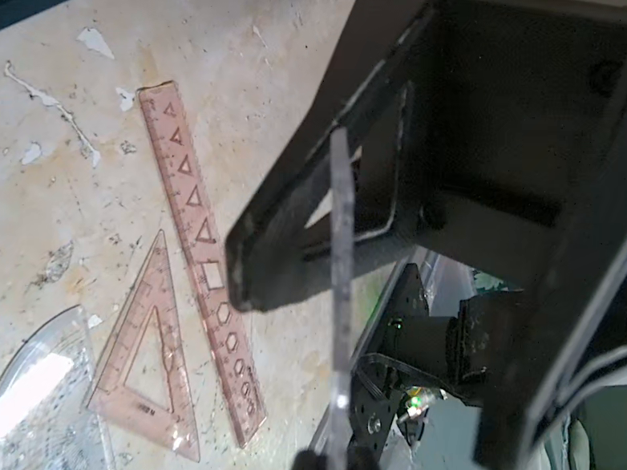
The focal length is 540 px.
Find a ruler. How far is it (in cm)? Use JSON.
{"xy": [162, 107], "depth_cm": 29.8}
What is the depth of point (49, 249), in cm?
23.3
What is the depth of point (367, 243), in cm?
12.7
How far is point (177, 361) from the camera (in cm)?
29.2
